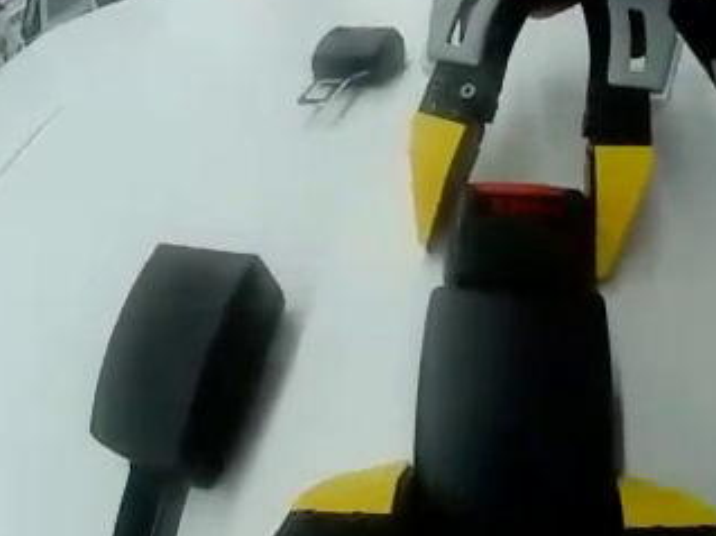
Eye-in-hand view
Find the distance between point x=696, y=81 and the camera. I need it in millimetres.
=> 241 mm
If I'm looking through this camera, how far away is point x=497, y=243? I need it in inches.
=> 5.2 in
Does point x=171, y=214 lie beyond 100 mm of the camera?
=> yes
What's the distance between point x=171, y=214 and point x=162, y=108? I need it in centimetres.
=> 13.2 cm
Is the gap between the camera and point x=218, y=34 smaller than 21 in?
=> yes
